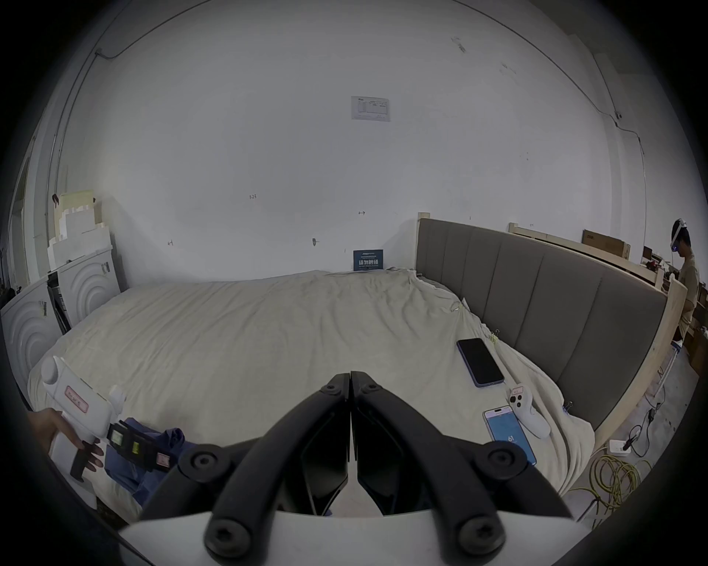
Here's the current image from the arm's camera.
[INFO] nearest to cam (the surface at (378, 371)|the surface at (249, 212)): the surface at (378, 371)
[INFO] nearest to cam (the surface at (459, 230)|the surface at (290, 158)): the surface at (459, 230)
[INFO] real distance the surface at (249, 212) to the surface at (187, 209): 440 millimeters
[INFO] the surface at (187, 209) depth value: 958 millimeters
